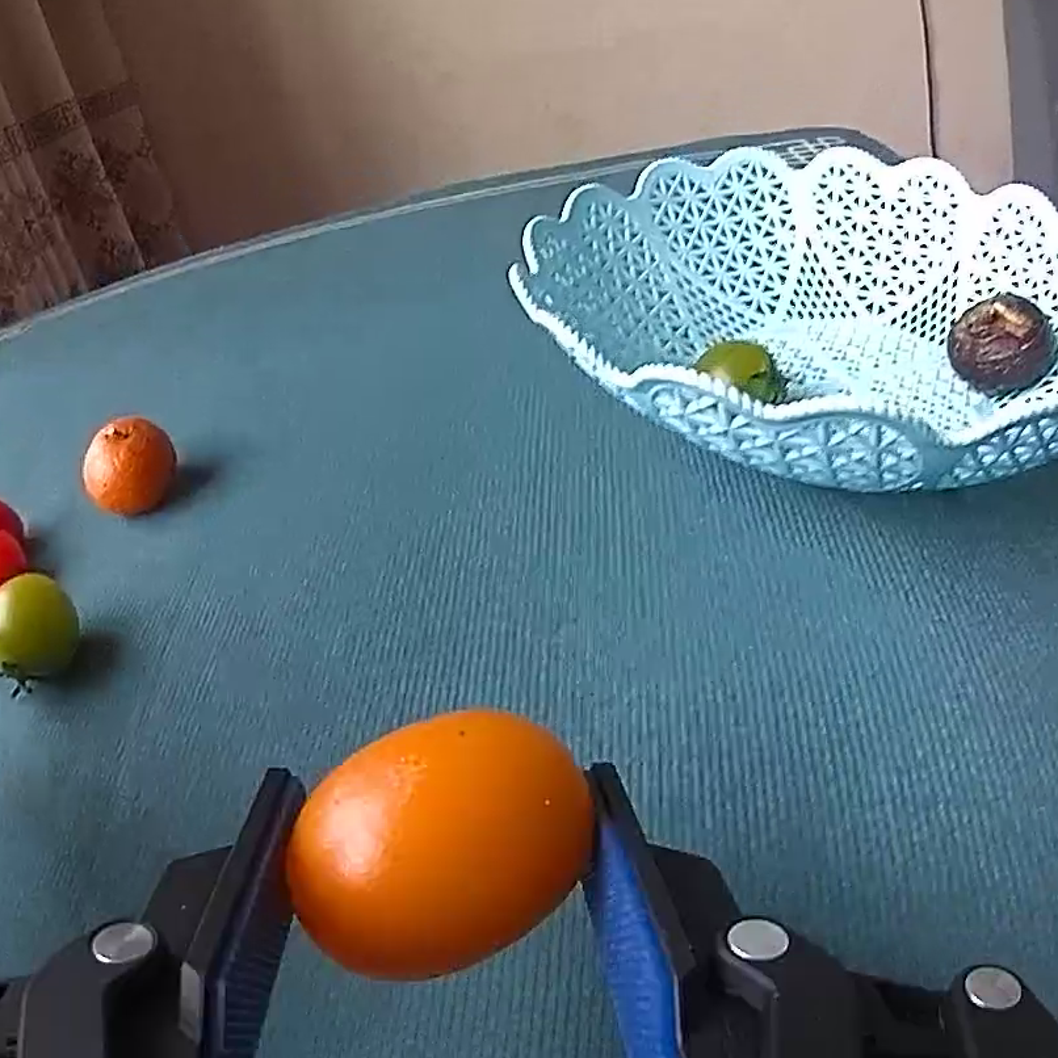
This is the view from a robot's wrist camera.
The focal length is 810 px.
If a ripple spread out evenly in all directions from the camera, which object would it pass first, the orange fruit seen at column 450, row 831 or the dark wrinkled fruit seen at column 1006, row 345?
the orange fruit
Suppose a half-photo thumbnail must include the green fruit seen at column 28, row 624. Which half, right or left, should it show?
left
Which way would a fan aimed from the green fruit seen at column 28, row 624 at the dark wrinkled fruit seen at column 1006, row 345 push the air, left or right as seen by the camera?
right
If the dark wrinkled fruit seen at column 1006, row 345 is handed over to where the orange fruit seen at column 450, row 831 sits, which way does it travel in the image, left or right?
left
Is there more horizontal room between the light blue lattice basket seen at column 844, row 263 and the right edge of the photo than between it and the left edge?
no
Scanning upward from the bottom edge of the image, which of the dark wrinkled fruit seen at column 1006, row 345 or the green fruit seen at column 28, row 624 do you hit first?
the green fruit
